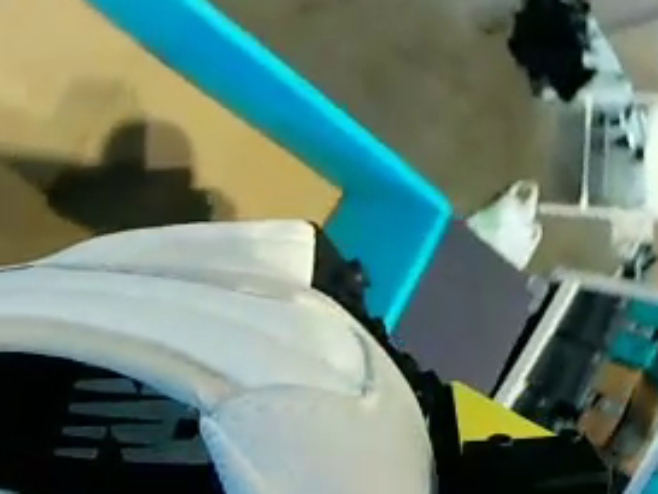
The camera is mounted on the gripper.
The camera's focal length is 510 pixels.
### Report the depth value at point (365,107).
4.3 ft

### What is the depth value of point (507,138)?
5.2 ft

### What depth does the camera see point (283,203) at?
1.4 ft

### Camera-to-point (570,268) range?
6.4 ft

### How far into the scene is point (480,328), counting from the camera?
1.9 ft

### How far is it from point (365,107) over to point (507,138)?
1.9 ft

